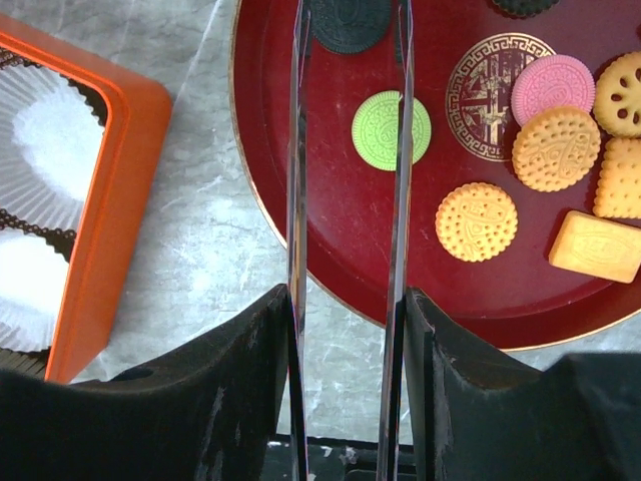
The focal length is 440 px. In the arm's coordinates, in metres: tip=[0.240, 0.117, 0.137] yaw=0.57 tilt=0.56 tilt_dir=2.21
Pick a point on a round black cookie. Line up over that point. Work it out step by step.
Round black cookie: pixel (350, 22)
Spot straight below the gripper: (365, 206)
Offset right in the picture ≈ -0.008 m
Offset up in the picture ≈ 0.101 m
Picture right, in the arm's axes = (cos(yaw), sin(yaw)) = (cos(0.57), sin(0.57)) = (0.842, 0.540)
Picture up, in the arm's axes = (-sin(yaw), cos(yaw)) = (-0.540, 0.842)
Move = offset right * picture right + offset up * picture up = -0.008 * (0.842, 0.540) + 0.101 * (-0.540, 0.842) = (-0.061, 0.081) m
New position = tip + move = (0.240, 0.117) + (-0.061, 0.081) = (0.179, 0.198) m
Length of the move = sqrt((-0.061)^2 + 0.081^2) = 0.101 m
Lined up before moving (within 0.02 m)? 0.101 >= 0.02, so no
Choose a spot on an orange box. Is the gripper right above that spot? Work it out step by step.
Orange box: pixel (137, 102)
Spot straight below the gripper: (365, 206)
Offset right in the picture ≈ -0.113 m
Offset up in the picture ≈ 0.061 m
Picture right, in the arm's axes = (cos(yaw), sin(yaw)) = (cos(0.57), sin(0.57)) = (0.842, 0.540)
Picture up, in the arm's axes = (-sin(yaw), cos(yaw)) = (-0.540, 0.842)
Move = offset right * picture right + offset up * picture up = -0.113 * (0.842, 0.540) + 0.061 * (-0.540, 0.842) = (-0.128, -0.010) m
New position = tip + move = (0.240, 0.117) + (-0.128, -0.010) = (0.112, 0.107) m
Length of the move = sqrt((-0.128)^2 + (-0.010)^2) = 0.128 m
Lined up (within 0.02 m)? 0.128 >= 0.02, so no
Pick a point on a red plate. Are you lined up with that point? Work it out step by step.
Red plate: pixel (530, 305)
Spot straight below the gripper: (365, 206)
Offset right in the picture ≈ 0.111 m
Offset up in the picture ≈ -0.068 m
Picture right, in the arm's axes = (cos(yaw), sin(yaw)) = (cos(0.57), sin(0.57)) = (0.842, 0.540)
Picture up, in the arm's axes = (-sin(yaw), cos(yaw)) = (-0.540, 0.842)
Move = offset right * picture right + offset up * picture up = 0.111 * (0.842, 0.540) + (-0.068) * (-0.540, 0.842) = (0.130, 0.003) m
New position = tip + move = (0.240, 0.117) + (0.130, 0.003) = (0.370, 0.120) m
Length of the move = sqrt(0.130^2 + 0.003^2) = 0.130 m
Lined up (within 0.02 m)? 0.130 >= 0.02, so no
